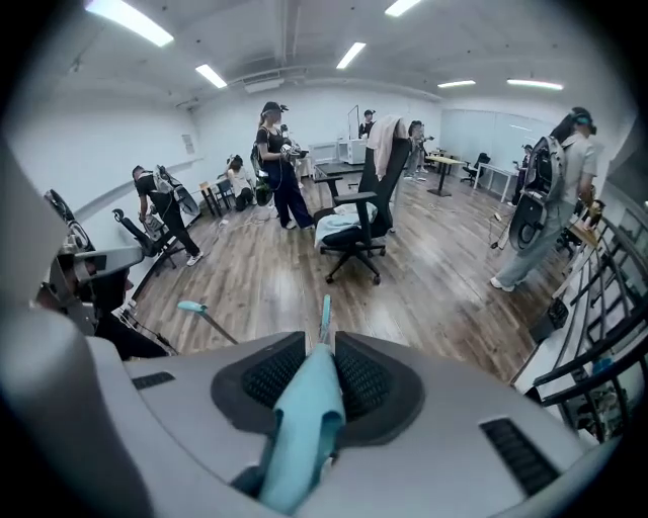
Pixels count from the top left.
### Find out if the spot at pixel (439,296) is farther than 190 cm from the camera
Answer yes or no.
No.

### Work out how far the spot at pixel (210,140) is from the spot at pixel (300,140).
286 cm.

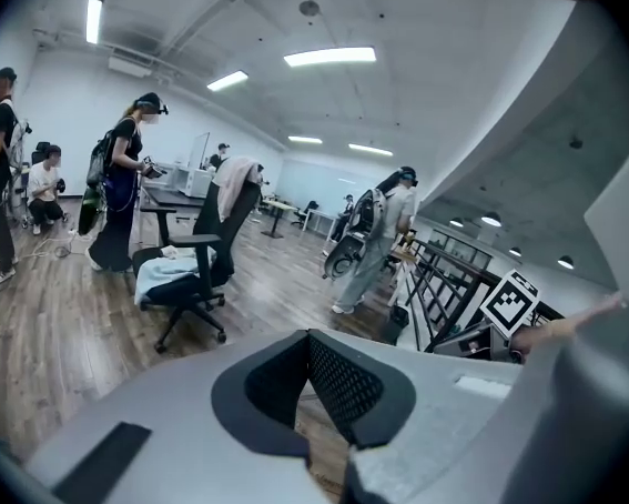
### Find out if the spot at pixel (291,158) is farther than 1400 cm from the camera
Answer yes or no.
No.

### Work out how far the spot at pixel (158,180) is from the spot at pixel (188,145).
334 cm.

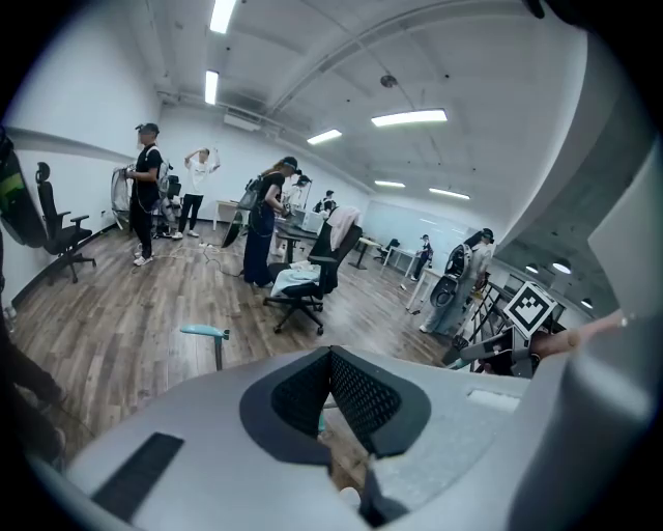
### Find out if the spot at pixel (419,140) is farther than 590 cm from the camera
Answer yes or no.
No.

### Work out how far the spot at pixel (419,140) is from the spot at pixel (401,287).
385 cm.

